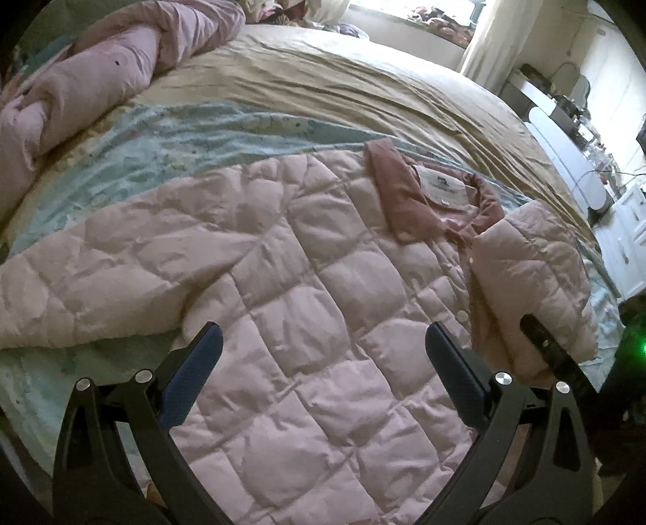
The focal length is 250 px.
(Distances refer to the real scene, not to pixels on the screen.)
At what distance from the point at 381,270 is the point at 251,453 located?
19.7 cm

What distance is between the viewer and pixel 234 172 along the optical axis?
25.7 cm

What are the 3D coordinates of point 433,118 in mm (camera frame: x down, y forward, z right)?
(-333, 490, 267)

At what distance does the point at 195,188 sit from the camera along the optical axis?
23.5cm

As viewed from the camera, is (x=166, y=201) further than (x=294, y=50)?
No

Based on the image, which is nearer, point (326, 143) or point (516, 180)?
point (326, 143)

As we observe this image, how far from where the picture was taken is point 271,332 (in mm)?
188

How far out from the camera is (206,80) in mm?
460

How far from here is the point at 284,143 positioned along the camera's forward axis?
35.3 centimetres

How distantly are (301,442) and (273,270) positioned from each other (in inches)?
5.65

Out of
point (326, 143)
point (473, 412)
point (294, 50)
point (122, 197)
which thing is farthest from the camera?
point (294, 50)

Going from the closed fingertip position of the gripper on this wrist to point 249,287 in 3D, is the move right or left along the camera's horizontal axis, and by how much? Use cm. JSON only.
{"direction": "left", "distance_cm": 6.0}

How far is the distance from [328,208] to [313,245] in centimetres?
4.8

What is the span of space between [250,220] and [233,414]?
17.1 cm

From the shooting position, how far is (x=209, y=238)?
0.210 m

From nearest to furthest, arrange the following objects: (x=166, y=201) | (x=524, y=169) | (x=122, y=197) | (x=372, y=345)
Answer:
(x=372, y=345) < (x=166, y=201) < (x=122, y=197) < (x=524, y=169)

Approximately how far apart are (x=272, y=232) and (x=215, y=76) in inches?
22.01

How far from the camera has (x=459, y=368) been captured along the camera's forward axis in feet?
0.253

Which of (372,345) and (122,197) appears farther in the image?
(122,197)

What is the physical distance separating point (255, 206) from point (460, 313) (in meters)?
0.239

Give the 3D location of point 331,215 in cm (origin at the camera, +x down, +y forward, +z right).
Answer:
(-4.4, 25.5, 0.9)

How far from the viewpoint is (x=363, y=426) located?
0.154 metres

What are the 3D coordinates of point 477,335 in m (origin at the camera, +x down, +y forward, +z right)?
(0.083, 0.219, 0.164)

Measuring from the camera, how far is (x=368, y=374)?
184 mm

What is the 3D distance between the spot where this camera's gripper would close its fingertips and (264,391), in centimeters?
8.2

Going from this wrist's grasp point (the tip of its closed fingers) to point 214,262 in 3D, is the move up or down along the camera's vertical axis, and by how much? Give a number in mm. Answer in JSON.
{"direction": "up", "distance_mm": 31}

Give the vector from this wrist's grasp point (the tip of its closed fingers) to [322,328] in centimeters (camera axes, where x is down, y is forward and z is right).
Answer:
(2.4, 6.9, 0.0)
